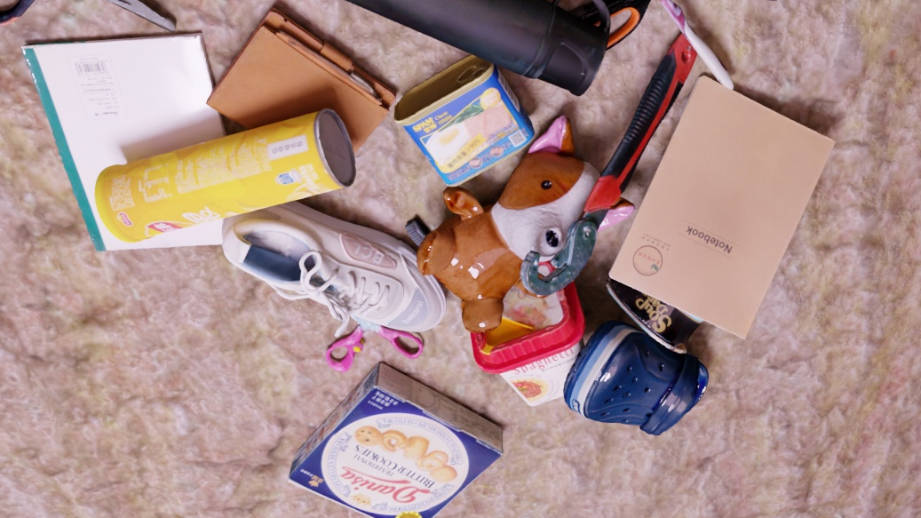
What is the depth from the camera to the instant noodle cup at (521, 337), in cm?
84.5
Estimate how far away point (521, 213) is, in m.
0.70
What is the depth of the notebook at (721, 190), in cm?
76.4
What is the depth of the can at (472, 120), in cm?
73.3
